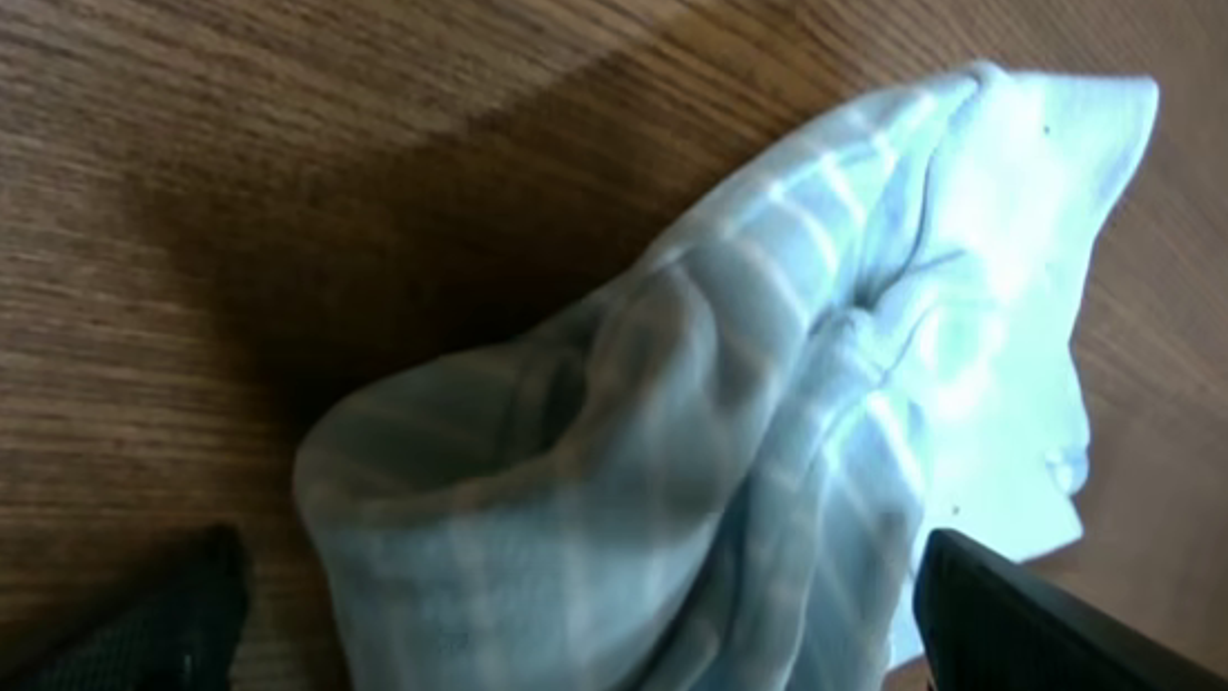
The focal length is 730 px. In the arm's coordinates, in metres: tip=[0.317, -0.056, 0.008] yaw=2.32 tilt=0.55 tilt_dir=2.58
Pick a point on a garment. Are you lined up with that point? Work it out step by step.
Garment: pixel (622, 504)
Going straight down, the gripper lands at: (575, 565)
Error right in the picture: about 0.002 m
Error up in the picture: about 0.013 m
Picture right, in the arm's axes = (cos(yaw), sin(yaw)) = (cos(2.32), sin(2.32)) = (-0.681, 0.732)
Picture up, in the arm's axes = (-sin(yaw), cos(yaw)) = (-0.732, -0.681)
Move = error right * picture right + error up * picture up = 0.002 * (-0.681, 0.732) + 0.013 * (-0.732, -0.681) = (-0.011, -0.007) m
Target = tip + move = (0.317, -0.056) + (-0.011, -0.007) = (0.306, -0.063) m
Length of the move = sqrt((-0.011)^2 + (-0.007)^2) = 0.013 m
Lined up (within 0.02 m)? 0.013 < 0.02, so yes
